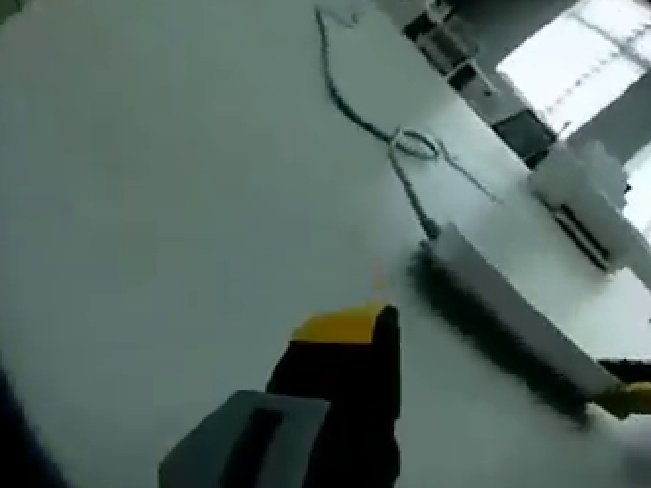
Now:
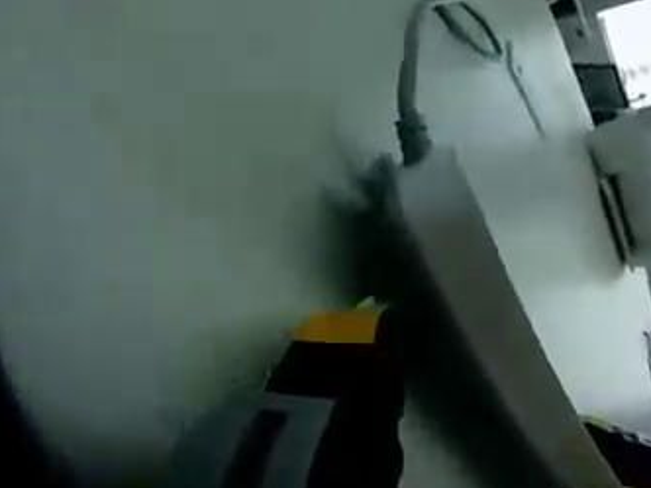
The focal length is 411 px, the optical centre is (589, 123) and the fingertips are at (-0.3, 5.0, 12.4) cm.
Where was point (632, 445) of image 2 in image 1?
[636, 365]
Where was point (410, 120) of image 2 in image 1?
[425, 218]
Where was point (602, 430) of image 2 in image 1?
[613, 362]
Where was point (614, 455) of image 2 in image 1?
[628, 371]
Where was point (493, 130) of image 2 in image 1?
[460, 206]
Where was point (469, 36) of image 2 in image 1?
[416, 151]
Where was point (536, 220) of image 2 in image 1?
[523, 262]
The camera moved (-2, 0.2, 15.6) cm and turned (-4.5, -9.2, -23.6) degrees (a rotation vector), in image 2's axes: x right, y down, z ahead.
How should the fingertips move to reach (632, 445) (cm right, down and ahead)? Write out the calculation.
In image 1: (636, 365)
Lens distortion: too large to triangulate
Depth ≈ 21.9 cm
Right of the camera ≈ 2.9 cm
Down from the camera ≈ 22.3 cm
Offset = (right, down, depth) - fingertips = (2.9, 22.3, 21.9) - (-0.3, 5.0, 12.4) = (3.2, 17.3, 9.5) cm
Between the fingers? no
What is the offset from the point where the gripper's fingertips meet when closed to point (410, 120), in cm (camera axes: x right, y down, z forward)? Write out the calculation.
In image 1: (425, 218)
Lens distortion: too large to triangulate
Depth ≈ 13.7 cm
Right of the camera ≈ -6.4 cm
Down from the camera ≈ -0.1 cm
Offset = (right, down, depth) - fingertips = (-6.4, -0.1, 13.7) - (-0.3, 5.0, 12.4) = (-6.1, -5.1, 1.3) cm
Between the fingers? no
